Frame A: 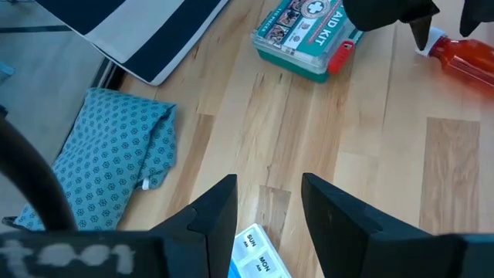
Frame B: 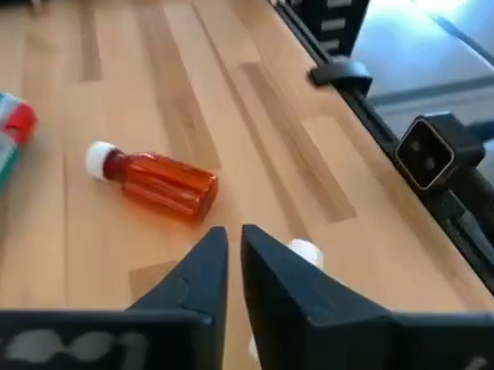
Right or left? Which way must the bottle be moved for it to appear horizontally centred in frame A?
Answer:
left
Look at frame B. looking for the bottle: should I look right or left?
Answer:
left
